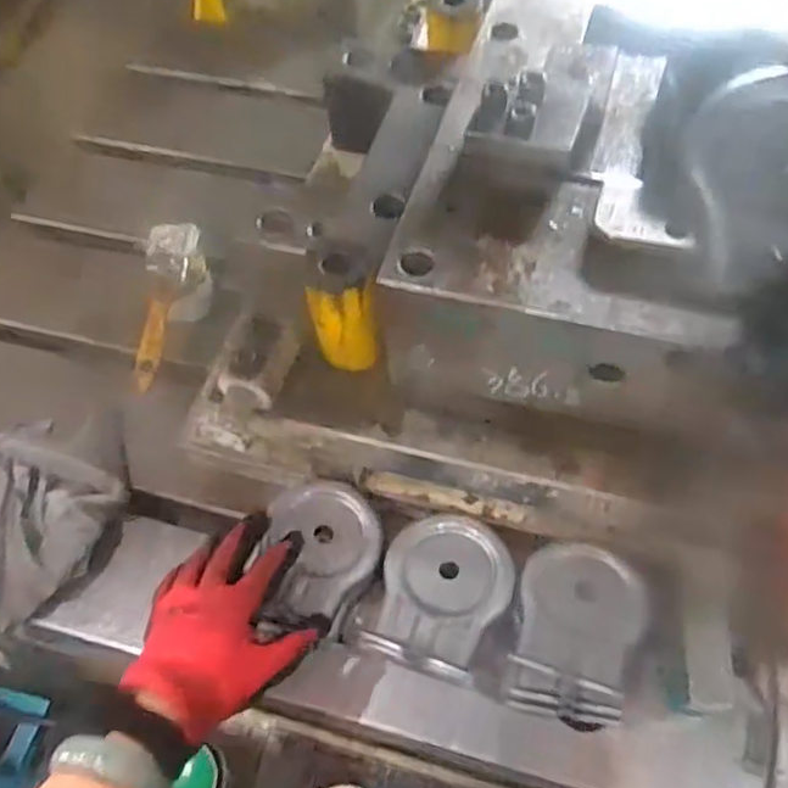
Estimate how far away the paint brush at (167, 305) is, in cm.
73.8
